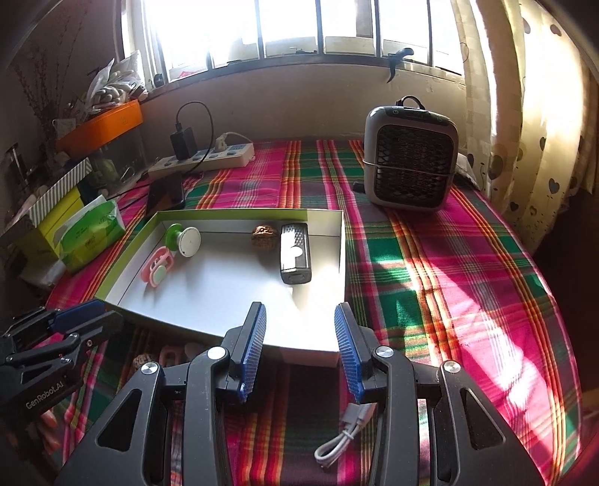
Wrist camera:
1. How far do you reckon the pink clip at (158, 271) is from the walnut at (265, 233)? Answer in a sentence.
The distance from the pink clip at (158, 271) to the walnut at (265, 233) is 0.125 m.
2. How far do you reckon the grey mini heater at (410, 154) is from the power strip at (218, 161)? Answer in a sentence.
The distance from the grey mini heater at (410, 154) to the power strip at (218, 161) is 0.350 m.
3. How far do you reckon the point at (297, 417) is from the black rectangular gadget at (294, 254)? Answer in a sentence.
The distance from the point at (297, 417) to the black rectangular gadget at (294, 254) is 0.137 m.
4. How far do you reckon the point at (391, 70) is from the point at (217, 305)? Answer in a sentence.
The distance from the point at (391, 70) to the point at (217, 305) is 0.585 m.
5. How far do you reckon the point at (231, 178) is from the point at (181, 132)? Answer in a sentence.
The distance from the point at (231, 178) to the point at (181, 132) is 0.176 m.
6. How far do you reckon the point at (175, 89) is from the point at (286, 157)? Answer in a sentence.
The distance from the point at (175, 89) to the point at (286, 157) is 0.392 m.
